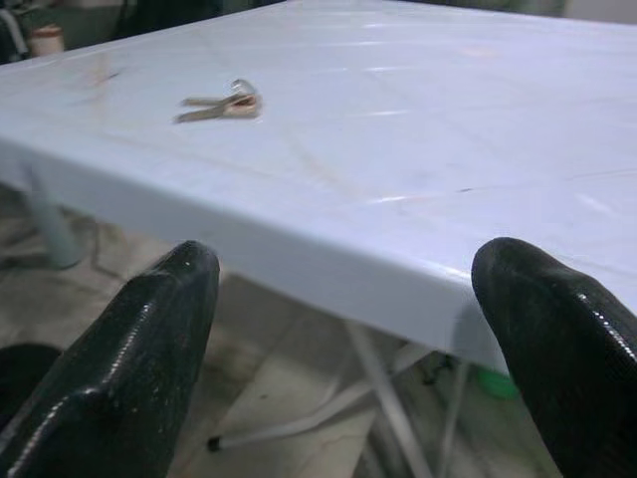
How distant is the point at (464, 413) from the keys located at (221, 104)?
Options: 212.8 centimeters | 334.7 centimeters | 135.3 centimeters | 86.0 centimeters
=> 86.0 centimeters
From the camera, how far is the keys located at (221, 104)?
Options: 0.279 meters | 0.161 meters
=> 0.279 meters
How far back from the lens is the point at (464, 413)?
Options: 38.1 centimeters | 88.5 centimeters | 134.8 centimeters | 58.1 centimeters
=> 88.5 centimeters
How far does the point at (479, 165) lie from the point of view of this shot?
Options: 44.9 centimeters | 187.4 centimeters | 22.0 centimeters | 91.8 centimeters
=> 22.0 centimeters
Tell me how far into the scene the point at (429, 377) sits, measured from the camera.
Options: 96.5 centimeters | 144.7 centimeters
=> 96.5 centimeters
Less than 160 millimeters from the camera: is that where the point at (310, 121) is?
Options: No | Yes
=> No
